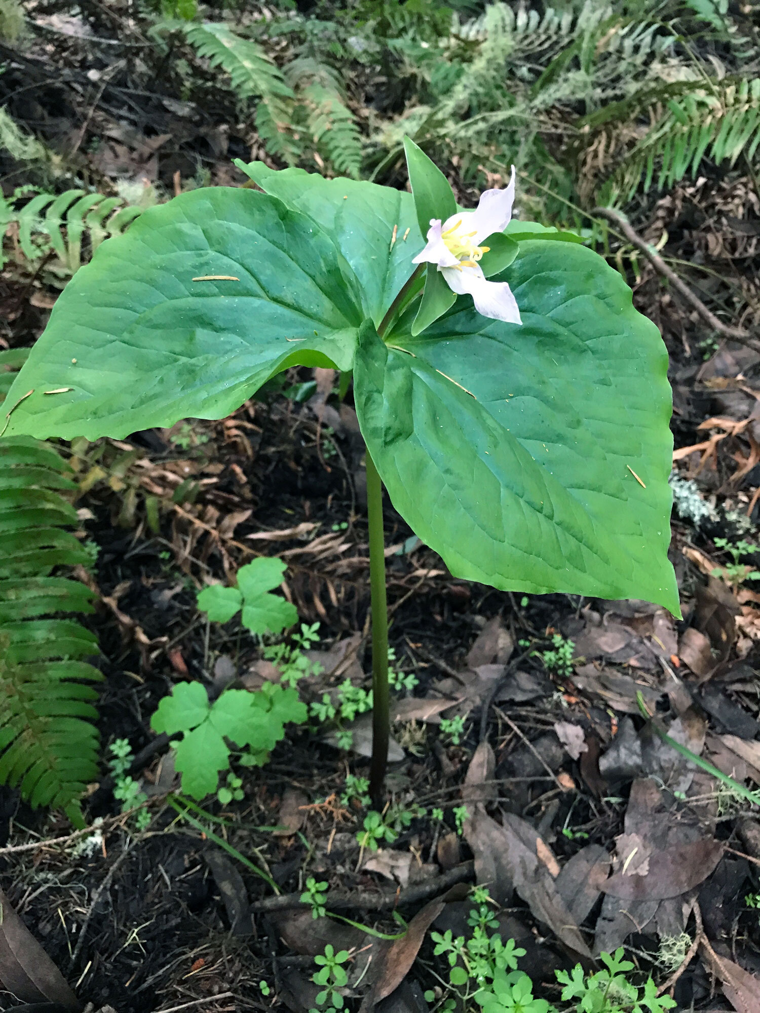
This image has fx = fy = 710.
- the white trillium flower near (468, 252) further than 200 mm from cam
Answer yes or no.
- Yes.
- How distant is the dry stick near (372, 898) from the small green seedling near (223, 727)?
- 12.5 cm.
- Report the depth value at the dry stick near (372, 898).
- 39.4 cm.
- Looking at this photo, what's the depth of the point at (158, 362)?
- 30.9 cm.
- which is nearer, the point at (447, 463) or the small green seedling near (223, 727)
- The point at (447, 463).
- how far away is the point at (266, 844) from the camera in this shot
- 41.4 cm.
